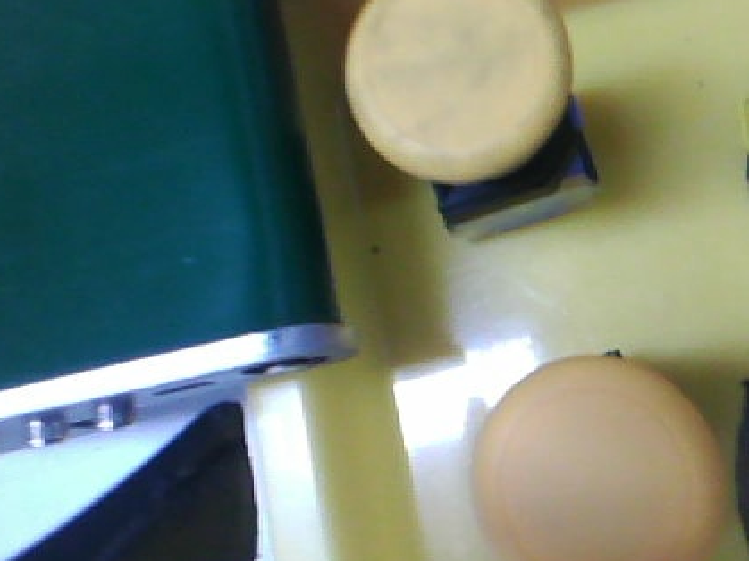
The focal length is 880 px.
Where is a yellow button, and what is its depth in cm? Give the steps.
Pixel: (458, 63)
Endpoints: (345, 69), (571, 69)
Size in the image = 571 - 345 = 226 px
True size ≈ 3.8 cm
Depth = focal length × true size / size in the image = 880 × 3.8 / 226 = 14.8 cm
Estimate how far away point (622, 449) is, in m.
0.13
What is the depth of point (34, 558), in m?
0.08
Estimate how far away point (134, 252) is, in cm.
15.8
